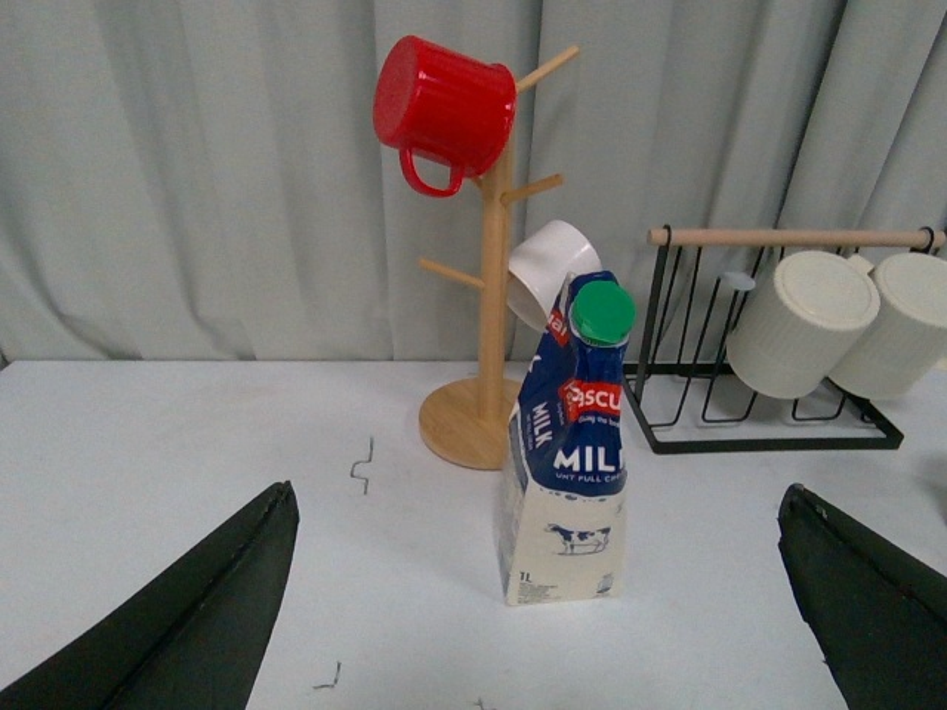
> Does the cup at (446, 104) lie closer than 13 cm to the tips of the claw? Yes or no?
no
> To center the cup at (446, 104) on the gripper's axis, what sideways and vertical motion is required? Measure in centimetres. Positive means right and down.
(-2.5, -2.9)
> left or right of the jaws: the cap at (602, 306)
right
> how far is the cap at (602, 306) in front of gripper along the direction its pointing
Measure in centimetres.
18.1
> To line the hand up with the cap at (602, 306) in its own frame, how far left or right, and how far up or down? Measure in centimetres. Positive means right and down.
(5.3, 4.8)
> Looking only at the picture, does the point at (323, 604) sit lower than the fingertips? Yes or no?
yes
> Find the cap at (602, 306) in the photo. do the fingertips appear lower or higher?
lower
